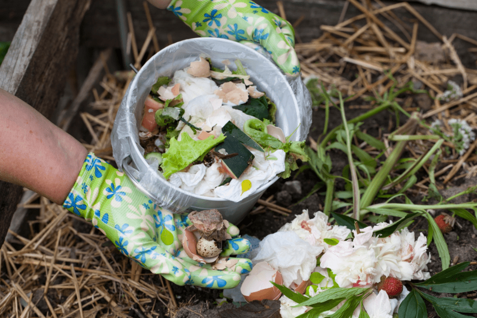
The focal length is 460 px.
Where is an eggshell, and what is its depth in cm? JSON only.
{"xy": [261, 283], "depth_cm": 50.0}
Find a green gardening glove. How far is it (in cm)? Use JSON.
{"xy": [147, 227], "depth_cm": 50.4}
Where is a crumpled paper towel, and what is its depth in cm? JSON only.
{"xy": [289, 255], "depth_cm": 50.7}
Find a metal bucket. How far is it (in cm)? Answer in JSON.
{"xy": [181, 59], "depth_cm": 58.1}
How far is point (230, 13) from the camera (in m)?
0.570
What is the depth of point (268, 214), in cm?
61.8
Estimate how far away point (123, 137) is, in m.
0.508
